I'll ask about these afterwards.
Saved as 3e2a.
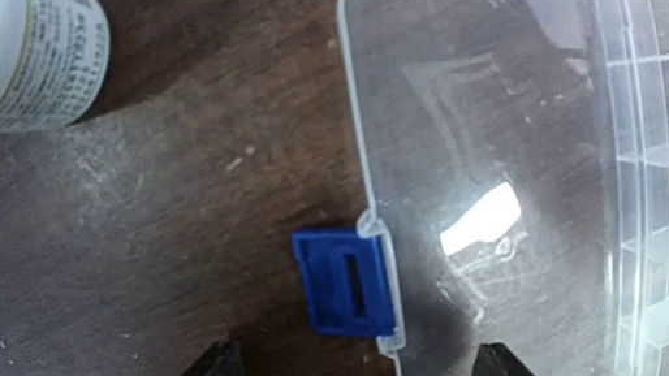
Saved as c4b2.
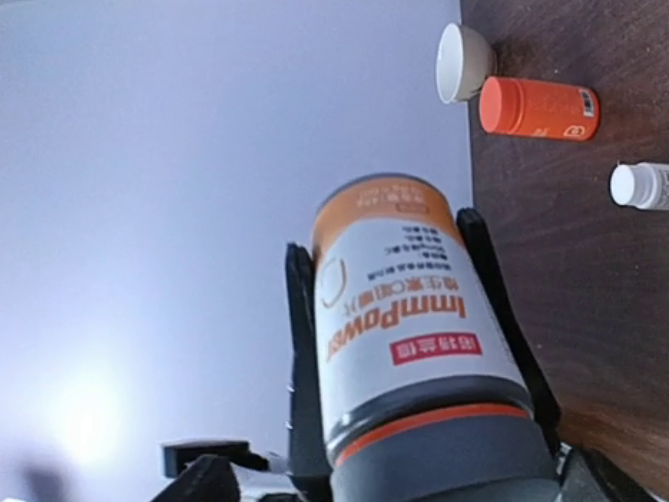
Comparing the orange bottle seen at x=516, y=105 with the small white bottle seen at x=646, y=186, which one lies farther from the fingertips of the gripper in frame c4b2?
orange bottle
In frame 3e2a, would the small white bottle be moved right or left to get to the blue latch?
right
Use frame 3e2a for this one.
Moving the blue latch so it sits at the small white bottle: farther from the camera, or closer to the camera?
closer
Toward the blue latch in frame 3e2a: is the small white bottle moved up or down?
down
